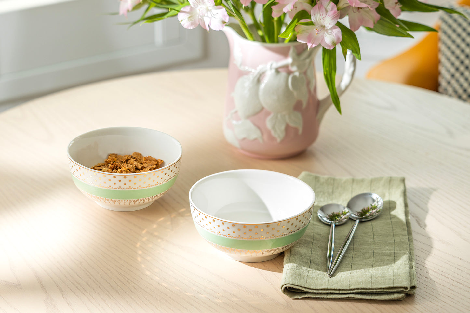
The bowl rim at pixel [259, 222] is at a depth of 780 millimeters.
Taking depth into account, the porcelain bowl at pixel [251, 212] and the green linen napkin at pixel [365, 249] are 139 millimeters apart.
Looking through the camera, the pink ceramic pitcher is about 911 millimeters away.
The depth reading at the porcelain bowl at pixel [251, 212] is 829 millimeters.
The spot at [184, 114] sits 1131 millimeters from the camera.
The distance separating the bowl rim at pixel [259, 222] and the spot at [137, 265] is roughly 141 millimeters.
